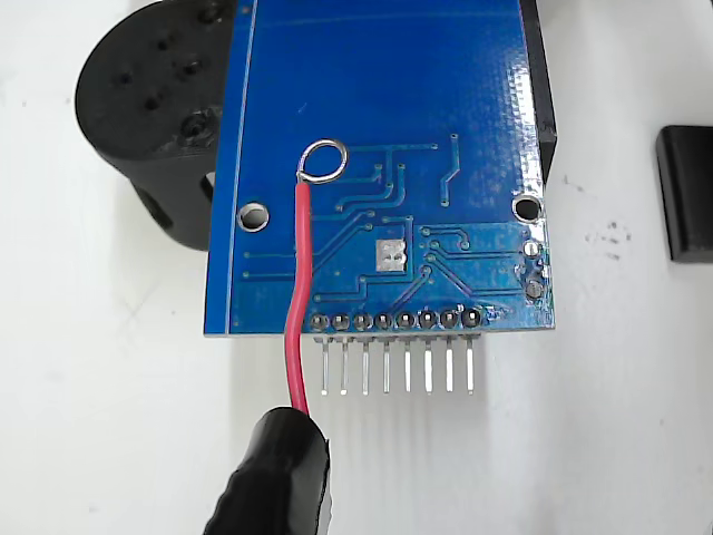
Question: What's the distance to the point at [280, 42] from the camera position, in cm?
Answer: 22.0

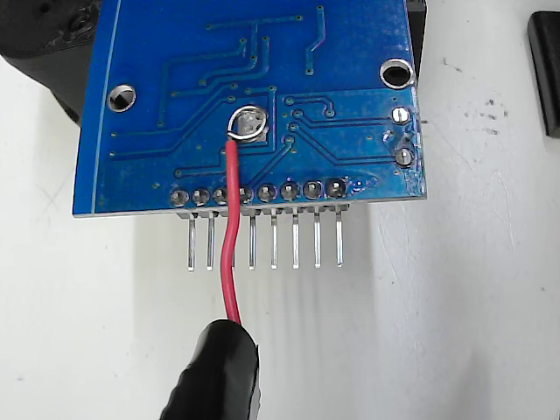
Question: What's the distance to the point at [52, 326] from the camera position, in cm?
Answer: 22.0

